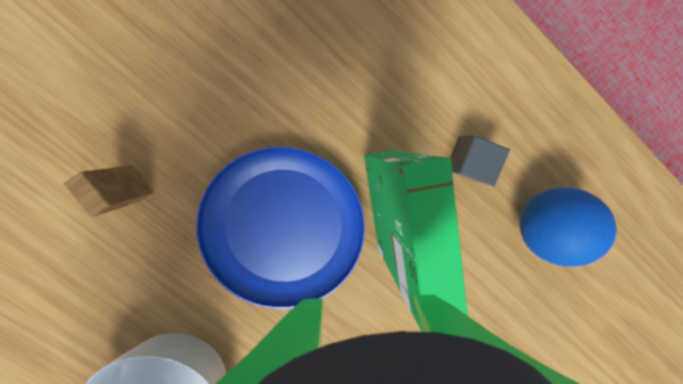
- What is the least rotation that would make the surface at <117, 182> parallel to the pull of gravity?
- ~0°
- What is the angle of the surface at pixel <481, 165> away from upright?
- ~90°
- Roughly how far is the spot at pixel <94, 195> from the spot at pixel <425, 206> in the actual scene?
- ~21.7 cm
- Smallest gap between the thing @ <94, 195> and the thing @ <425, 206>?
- ~18.5 cm
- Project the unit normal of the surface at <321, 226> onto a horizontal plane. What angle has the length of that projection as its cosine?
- ~90°
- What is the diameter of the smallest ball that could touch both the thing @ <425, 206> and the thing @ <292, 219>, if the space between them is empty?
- ~1.0 cm
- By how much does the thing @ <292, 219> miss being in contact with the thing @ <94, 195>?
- ~4.4 cm
